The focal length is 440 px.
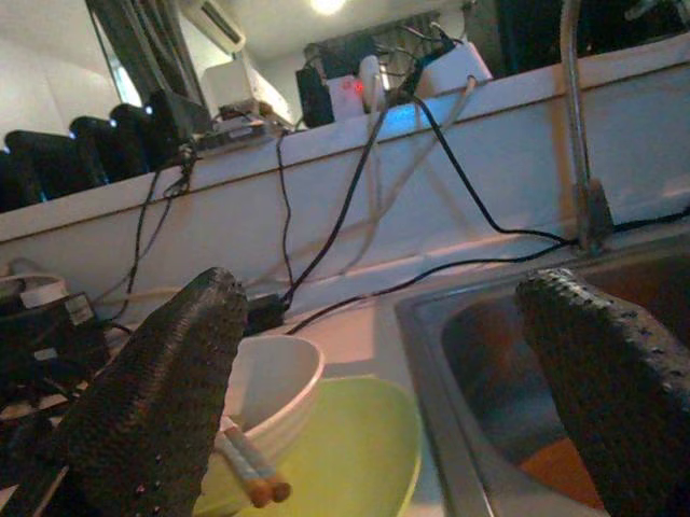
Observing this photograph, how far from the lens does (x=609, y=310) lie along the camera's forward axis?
71mm

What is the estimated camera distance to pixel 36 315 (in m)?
0.533

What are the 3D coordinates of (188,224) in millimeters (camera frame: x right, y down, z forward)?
(-216, -43, 591)

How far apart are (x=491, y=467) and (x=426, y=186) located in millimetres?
385

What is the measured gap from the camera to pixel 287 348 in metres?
0.324

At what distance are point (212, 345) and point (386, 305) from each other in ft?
1.563

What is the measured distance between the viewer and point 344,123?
547mm

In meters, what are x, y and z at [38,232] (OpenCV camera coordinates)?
(-0.437, -0.034, 0.613)

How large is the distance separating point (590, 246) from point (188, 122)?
0.587 meters

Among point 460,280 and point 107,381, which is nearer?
point 107,381

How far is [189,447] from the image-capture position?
2.82 inches

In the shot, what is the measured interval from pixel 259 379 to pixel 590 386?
0.285m

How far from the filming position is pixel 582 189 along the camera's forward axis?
0.512 meters

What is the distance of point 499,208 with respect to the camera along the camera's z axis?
57.5 centimetres

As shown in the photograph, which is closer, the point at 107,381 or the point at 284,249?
the point at 107,381

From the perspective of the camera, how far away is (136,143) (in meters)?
0.630
